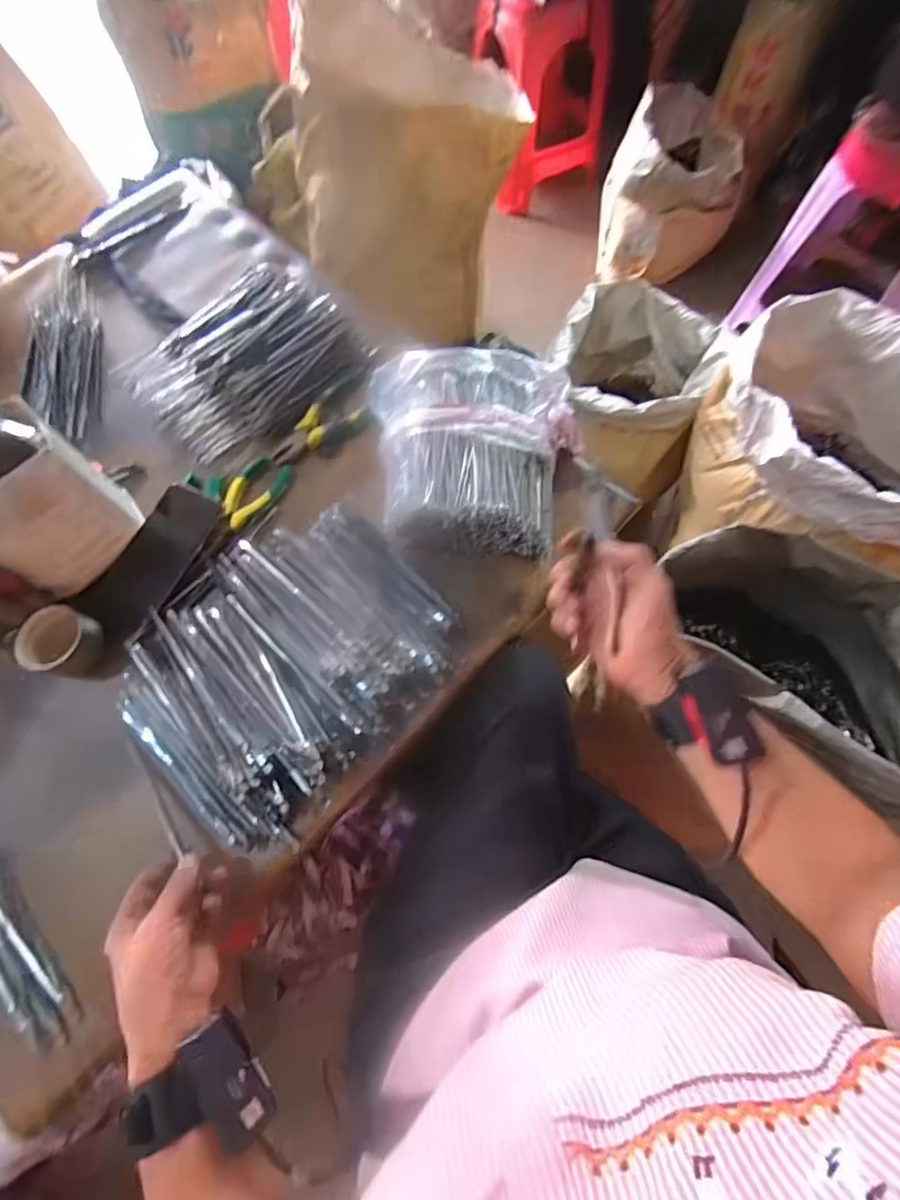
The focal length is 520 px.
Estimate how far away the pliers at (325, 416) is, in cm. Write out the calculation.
Edges: (272, 460), (366, 395)
Actual span across the view ≈ 13.8 cm
Span in the image = √((366 - 272)² + (460 - 395)²) = 114 px
Depth = focal length × actual span / span in the image = 520 × 13.8 / 114 = 62.9 cm
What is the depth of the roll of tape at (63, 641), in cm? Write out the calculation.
Edges: (11, 644), (104, 644)
Actual span across the view ≈ 9.5 cm
Span in the image = 104 - 11 = 93 px
Depth = focal length × actual span / span in the image = 520 × 9.5 / 93 = 53.1 cm
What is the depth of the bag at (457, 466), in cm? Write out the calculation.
Edges: (472, 345), (473, 550)
Actual span across the view ≈ 21.6 cm
Span in the image = √((473 - 472)² + (550 - 345)²) = 205 px
Depth = focal length × actual span / span in the image = 520 × 21.6 / 205 = 54.8 cm
